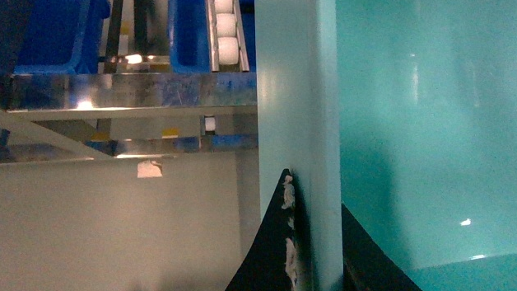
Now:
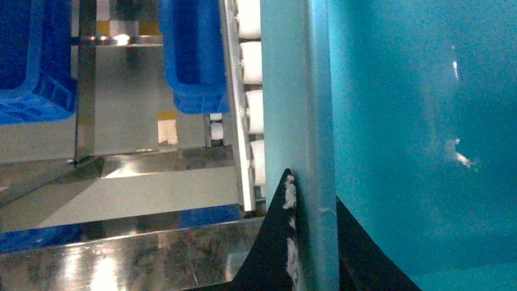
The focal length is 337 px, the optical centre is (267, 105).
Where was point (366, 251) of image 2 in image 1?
on the gripper
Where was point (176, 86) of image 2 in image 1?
[178, 67]
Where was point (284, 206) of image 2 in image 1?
on the gripper
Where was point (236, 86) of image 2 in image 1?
[208, 14]
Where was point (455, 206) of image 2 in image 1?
hidden
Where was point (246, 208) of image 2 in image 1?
[210, 69]
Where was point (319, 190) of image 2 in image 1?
on the gripper
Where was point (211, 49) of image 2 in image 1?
[205, 61]
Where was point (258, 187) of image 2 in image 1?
[219, 65]
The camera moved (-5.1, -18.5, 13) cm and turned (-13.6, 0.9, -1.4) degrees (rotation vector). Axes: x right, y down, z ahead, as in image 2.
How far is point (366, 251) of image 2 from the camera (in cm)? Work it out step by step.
Match in image 1: it moves with the camera, so can't triangulate
Depth by eye ≈ 6.7 cm
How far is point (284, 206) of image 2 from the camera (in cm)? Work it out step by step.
Match in image 1: it moves with the camera, so can't triangulate
Depth by eye ≈ 7.8 cm
